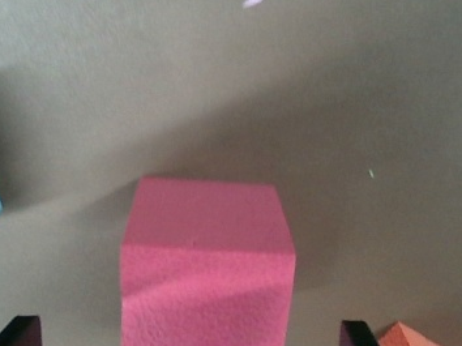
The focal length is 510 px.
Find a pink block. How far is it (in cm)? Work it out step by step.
Pixel: (206, 250)
Edge pixels: (122, 279), (291, 289)
Size in pixels = sqrt((291 - 122)**2 + (289 - 279)**2) = 169 px
Actual size ~ 5.8 cm
Depth = focal length * actual size / size in pixels = 510 * 5.8 / 169 = 17.5 cm
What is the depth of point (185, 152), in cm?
22.0
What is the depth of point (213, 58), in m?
0.206
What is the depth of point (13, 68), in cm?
20.5
